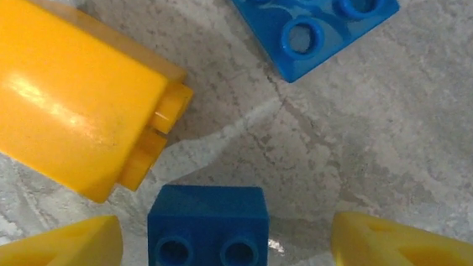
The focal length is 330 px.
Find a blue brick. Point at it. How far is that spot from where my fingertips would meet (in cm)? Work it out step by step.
Where the fingertips would meet: at (226, 229), depth ~ 9.3 cm
Blue brick: at (207, 235), depth ~ 8.4 cm
Forward = object depth - fingertip depth = 8.4 - 9.3 = -0.9 cm
Right of the fingertips ~ -0.5 cm
Down from the fingertips ~ -0.2 cm
Total distance = sqrt(forward**2 + right**2 + down**2) = sqrt((-0.9)**2 + (-0.5)**2 + (-0.2)**2) = 1.0 cm
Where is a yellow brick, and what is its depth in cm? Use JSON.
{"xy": [66, 117], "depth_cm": 6.8}
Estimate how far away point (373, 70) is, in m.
0.10
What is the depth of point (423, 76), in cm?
9.6
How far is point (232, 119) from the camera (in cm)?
9.9
